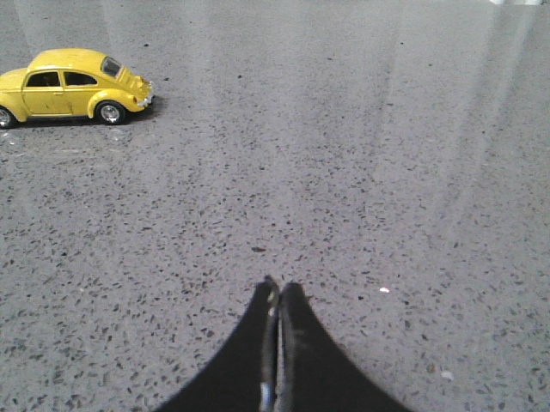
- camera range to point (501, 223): 8.1in
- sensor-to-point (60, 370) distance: 5.6in
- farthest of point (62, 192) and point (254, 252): point (62, 192)
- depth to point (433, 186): 9.1in
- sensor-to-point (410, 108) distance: 12.1in
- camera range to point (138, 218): 8.1in
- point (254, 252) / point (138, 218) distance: 2.4in
